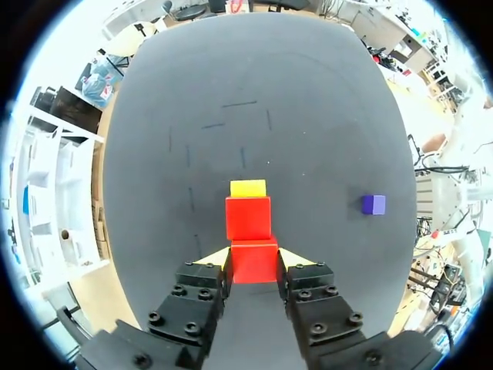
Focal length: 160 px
Q: the red cube near (247,213) how wide
No need to be exact.
A: 1 inch.
Q: how far away is the purple cube near (373,203) from the red cube near (247,213)
No need to be exact.
A: 8 inches.
Q: From the camera's point of view, is the purple cube near (373,203) or the red cube near (247,213) farther away?
A: The purple cube.
